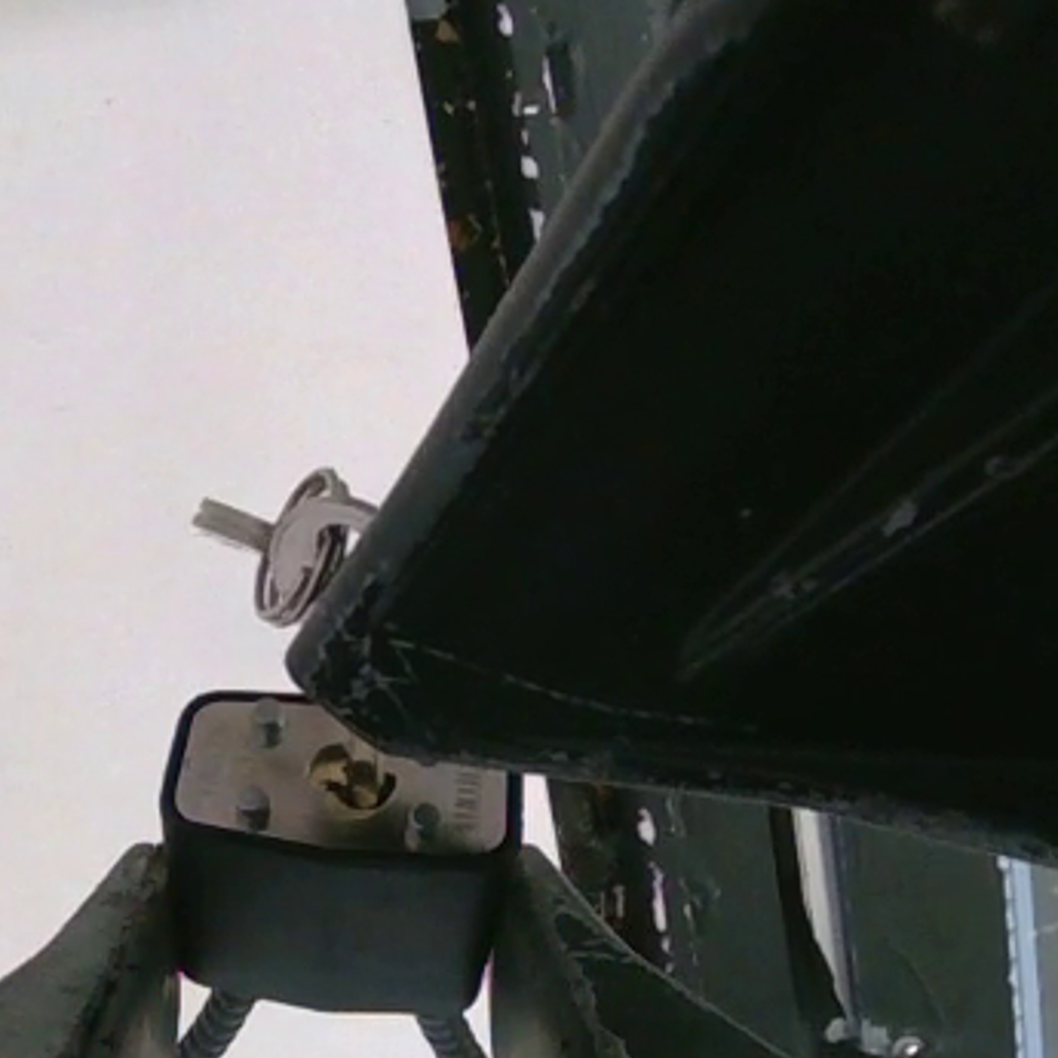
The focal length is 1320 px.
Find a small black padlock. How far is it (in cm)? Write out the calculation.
Pixel: (341, 844)
Endpoints: (163, 818), (499, 907)
Size in the image = sqrt((499 - 163)^2 + (907 - 818)^2) = 348 px
Physical size: about 3.2 cm
Distance = focal length * physical size / size in the image = 1320 * 3.2 / 348 = 12.1 cm
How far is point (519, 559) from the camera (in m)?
0.090
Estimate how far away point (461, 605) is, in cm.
9.6
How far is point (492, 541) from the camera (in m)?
0.090
